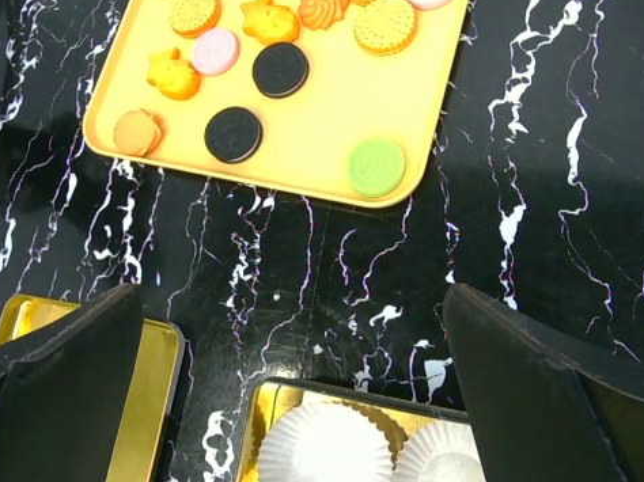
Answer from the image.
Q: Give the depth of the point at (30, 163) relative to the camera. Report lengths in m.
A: 0.489 m
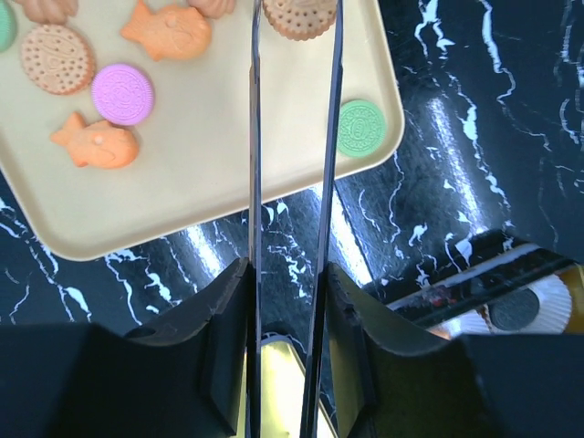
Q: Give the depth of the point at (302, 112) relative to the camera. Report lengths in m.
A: 0.285 m
